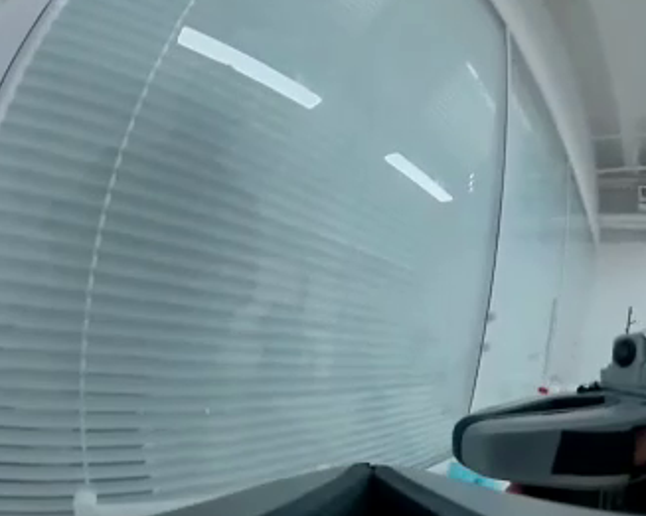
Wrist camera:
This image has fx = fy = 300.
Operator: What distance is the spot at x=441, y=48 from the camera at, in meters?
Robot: 0.695 meters
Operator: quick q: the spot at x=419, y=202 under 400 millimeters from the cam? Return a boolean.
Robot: false
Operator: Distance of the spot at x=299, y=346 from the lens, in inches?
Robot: 16.7 inches
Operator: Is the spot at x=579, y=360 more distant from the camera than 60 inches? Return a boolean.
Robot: true
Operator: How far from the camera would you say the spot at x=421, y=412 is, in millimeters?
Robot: 609 millimeters
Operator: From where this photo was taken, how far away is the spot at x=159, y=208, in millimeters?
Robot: 339 millimeters
